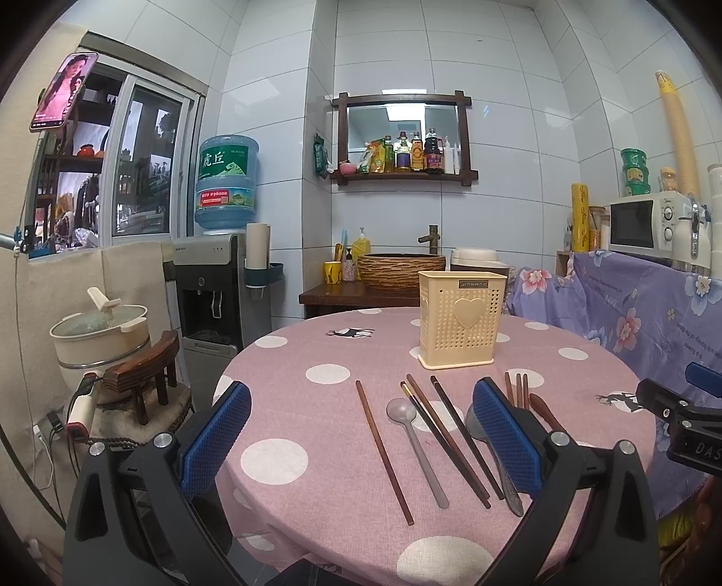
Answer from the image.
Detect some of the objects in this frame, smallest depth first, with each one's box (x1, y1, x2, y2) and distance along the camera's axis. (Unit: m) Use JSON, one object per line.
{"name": "metal spoon", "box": [465, 406, 524, 517], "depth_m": 0.168}
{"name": "wooden chopstick", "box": [407, 374, 491, 508], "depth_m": 0.230}
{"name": "wooden chopstick", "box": [529, 394, 569, 435], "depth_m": 0.296}
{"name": "metal spoon", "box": [386, 398, 449, 509], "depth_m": 0.308}
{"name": "wooden fork", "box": [504, 371, 530, 410], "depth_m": 0.322}
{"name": "wooden chair", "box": [103, 331, 180, 426], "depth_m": 0.411}
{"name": "beige plastic utensil holder", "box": [419, 271, 506, 370], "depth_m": 0.419}
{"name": "black water dispenser", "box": [173, 233, 271, 409], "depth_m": 0.959}
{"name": "brown woven basin", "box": [357, 253, 446, 288], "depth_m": 1.046}
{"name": "wood framed mirror", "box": [331, 90, 478, 186], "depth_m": 1.323}

